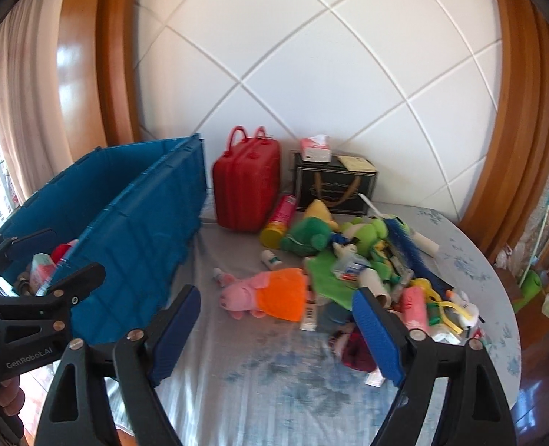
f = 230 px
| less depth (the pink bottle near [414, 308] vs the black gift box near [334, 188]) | the pink bottle |
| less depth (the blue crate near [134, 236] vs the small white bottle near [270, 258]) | the blue crate |
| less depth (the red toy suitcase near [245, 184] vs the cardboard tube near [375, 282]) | the cardboard tube |
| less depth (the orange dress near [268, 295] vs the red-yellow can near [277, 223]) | the orange dress |
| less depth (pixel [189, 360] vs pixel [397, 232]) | pixel [189, 360] |
